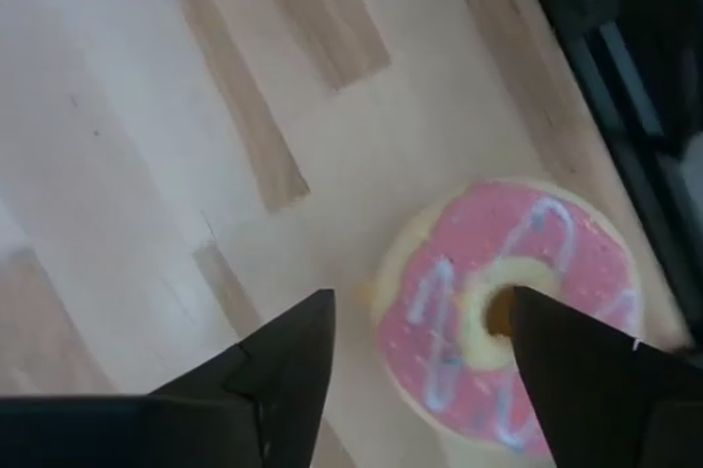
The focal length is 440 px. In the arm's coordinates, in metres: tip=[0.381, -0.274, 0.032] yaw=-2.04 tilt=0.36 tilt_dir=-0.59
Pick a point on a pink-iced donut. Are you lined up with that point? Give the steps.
Pink-iced donut: pixel (513, 319)
Spot straight below the gripper: (422, 300)
Error right in the image ~ 0.020 m
Error up in the image ~ -0.002 m
Image right, in the arm's axes = (cos(yaw), sin(yaw)) = (cos(-2.04), sin(-2.04)) = (-0.452, -0.892)
Image up, in the arm's axes = (-sin(yaw), cos(yaw)) = (0.892, -0.452)
Move = error right * image right + error up * image up = 0.020 * (-0.452, -0.892) + (-0.002) * (0.892, -0.452) = (-0.011, -0.017) m
New position = tip + move = (0.381, -0.274) + (-0.011, -0.017) = (0.370, -0.291) m
Length of the move = sqrt((-0.011)**2 + (-0.017)**2) = 0.02025 m
Lined up (within 0.02 m)? 0.02025 >= 0.02, so no
